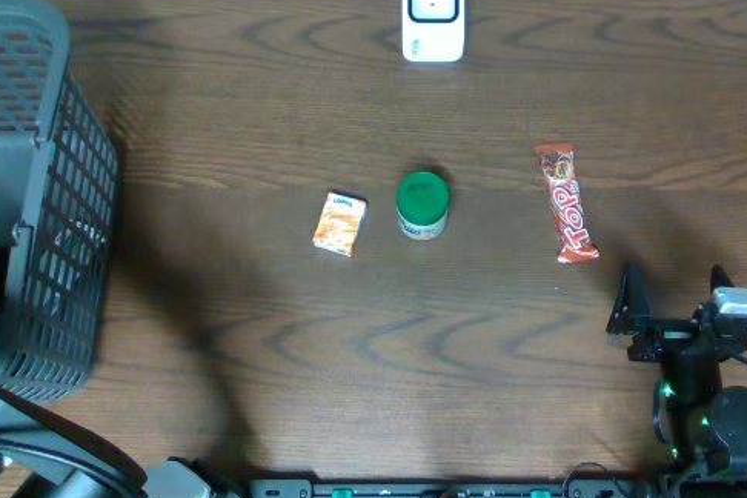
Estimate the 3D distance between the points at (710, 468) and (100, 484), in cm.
49.9
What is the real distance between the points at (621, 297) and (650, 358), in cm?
7.0
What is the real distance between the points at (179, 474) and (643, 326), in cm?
47.5
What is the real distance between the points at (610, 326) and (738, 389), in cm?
15.8
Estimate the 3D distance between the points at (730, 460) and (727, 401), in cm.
4.8
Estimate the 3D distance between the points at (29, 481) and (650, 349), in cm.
55.1
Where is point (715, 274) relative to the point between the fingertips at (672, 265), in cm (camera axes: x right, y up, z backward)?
4.7, -1.0, -0.1
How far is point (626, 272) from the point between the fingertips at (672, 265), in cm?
5.4
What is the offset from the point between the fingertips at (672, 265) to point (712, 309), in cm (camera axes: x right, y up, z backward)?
4.6, -4.9, -0.5
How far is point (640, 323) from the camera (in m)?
0.695
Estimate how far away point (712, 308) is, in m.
0.767
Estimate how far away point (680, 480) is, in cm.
64.8
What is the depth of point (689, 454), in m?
0.658
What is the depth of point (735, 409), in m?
0.596
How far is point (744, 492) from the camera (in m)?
0.639
